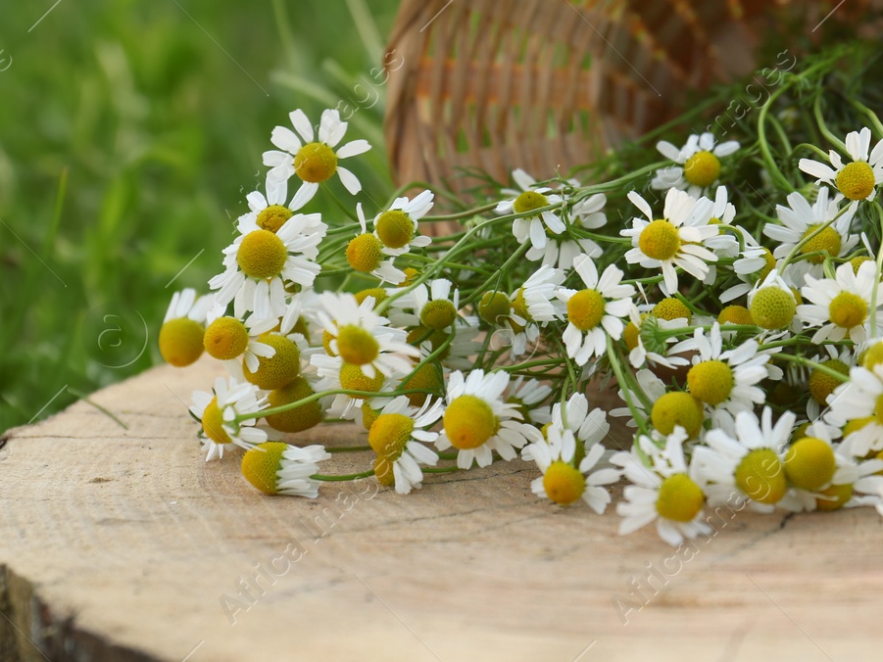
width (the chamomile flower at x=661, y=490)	0.022 m
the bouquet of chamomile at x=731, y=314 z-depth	0.397 m
